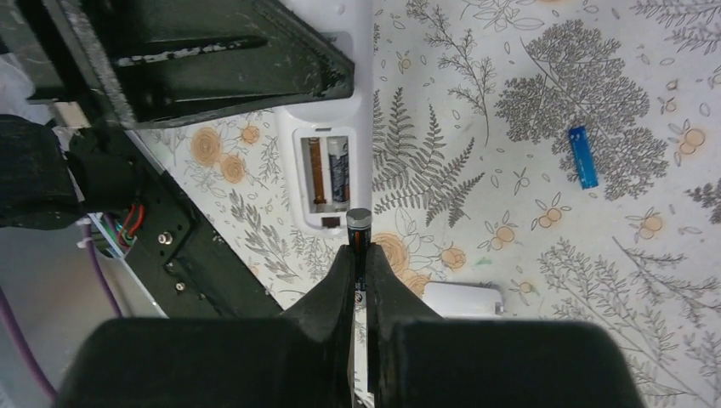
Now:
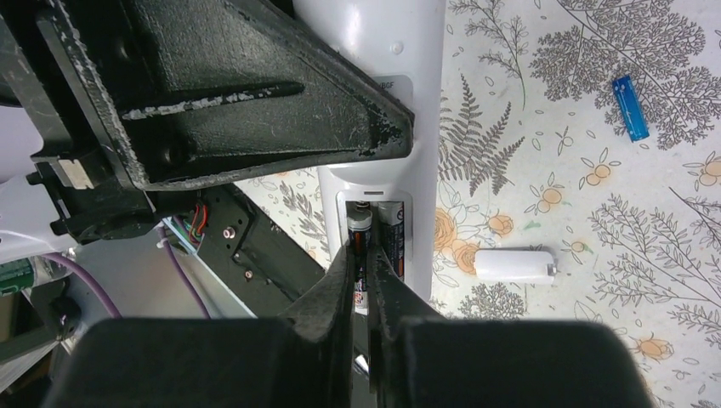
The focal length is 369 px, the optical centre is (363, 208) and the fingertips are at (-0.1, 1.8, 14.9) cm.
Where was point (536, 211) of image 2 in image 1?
[489, 247]
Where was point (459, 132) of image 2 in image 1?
[422, 160]
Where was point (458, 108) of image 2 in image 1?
[423, 136]
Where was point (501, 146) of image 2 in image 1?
[461, 179]
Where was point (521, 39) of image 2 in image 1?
[489, 79]
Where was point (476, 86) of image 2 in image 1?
[443, 118]
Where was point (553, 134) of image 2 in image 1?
[512, 173]
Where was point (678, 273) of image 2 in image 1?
[616, 321]
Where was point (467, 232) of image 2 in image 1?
[419, 262]
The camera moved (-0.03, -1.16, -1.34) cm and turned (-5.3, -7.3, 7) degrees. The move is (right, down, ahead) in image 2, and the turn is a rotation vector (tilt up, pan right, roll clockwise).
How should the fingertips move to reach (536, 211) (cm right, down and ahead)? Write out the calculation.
In image 1: (489, 247)
Lens distortion: small
Corrected for the turn = (489, 247) rotated by (5.3, 7.3, -7) degrees = (546, 195)
Parallax in y = 195 - 211 = -16 px
Pixels from centre = 195 - 208 = -13 px
Depth = (focal length × move down - pixels from centre × move ahead) / parallax = (369 × (-1.16) - (-13) × (-1.34)) / (-16) = (-428.04 - 17.42) / (-16) = -445.46 / (-16) = 27.8 cm
Right of the camera = (x - centre x) × depth / focal length = (536 - 363) × 27.8 / 369 = 13.0 cm
Down from the camera = (y - centre y) × depth / focal length = (211 - 208) × 27.8 / 369 = 0.2 cm
Offset = (right, down, depth) - fingertips = (13.0, 0.2, 27.8) - (-0.1, 1.8, 14.9) = (13.1, -1.6, 12.9) cm
Would closing now pinch that exact spot? no
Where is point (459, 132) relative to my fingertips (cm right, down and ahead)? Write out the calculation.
In image 1: (422, 160)
Lens distortion: small
Corrected for the turn = (422, 160) rotated by (5.3, 7.3, -7) degrees = (464, 113)
Parallax in y = 113 - 132 = -19 px
Pixels from centre = 113 - 208 = -95 px
Depth = (focal length × move down - pixels from centre × move ahead) / parallax = (369 × (-1.16) - (-95) × (-1.34)) / (-19) = (-428.04 - 127.3) / (-19) = -555.34 / (-19) = 29.2 cm
Right of the camera = (x - centre x) × depth / focal length = (459 - 363) × 29.2 / 369 = 7.6 cm
Down from the camera = (y - centre y) × depth / focal length = (132 - 208) × 29.2 / 369 = -6.0 cm
Offset = (right, down, depth) - fingertips = (7.6, -6.0, 29.2) - (-0.1, 1.8, 14.9) = (7.7, -7.8, 14.3) cm
Would closing now pinch that exact spot? no
